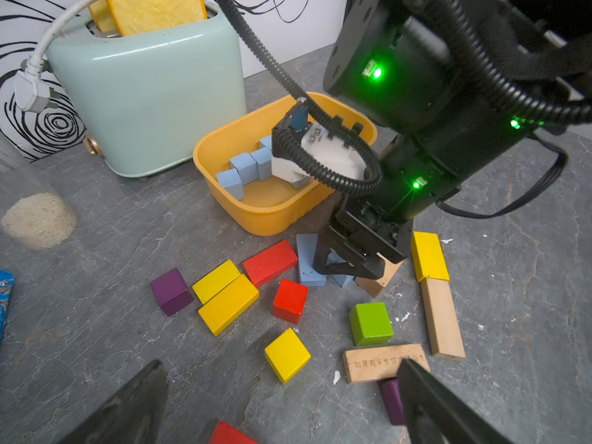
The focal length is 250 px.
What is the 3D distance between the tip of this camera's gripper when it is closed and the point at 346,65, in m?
0.13

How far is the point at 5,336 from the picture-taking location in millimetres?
231

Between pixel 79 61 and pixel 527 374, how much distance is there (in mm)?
532

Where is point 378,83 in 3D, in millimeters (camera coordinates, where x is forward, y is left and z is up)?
(131, -42, 67)

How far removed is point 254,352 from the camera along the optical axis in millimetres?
242

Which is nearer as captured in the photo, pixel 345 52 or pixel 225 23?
pixel 345 52

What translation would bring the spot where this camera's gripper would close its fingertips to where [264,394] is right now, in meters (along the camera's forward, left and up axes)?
(0.129, 0.023, -0.096)

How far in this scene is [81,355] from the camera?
228 mm

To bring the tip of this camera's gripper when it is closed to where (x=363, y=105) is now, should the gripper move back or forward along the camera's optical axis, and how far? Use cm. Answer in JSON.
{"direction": "forward", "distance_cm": 4.9}

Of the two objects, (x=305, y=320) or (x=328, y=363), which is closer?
(x=328, y=363)

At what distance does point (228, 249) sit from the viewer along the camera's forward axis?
30.8 centimetres

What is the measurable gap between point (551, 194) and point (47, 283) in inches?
27.34

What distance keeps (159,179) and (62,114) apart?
22.8 centimetres

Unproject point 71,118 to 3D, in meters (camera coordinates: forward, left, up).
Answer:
(0.418, 0.400, 0.173)

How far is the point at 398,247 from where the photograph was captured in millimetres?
201

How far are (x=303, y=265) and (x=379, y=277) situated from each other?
0.299ft

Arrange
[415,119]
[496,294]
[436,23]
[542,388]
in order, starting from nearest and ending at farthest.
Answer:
1. [436,23]
2. [415,119]
3. [542,388]
4. [496,294]

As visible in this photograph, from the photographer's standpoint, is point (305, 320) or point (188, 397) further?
point (305, 320)

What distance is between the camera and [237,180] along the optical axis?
33.1 cm

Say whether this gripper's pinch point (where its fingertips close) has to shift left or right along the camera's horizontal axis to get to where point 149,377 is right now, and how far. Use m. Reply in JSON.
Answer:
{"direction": "left", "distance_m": 0.043}

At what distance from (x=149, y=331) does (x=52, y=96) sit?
41.5cm

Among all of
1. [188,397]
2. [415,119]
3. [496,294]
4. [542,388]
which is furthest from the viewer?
[496,294]

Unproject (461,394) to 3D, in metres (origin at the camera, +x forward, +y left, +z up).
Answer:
(0.237, -0.151, -0.150)

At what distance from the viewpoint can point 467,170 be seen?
168 millimetres

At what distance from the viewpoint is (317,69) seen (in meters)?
0.62

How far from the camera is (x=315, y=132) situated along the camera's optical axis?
0.21 meters

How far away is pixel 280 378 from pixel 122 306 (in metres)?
0.18
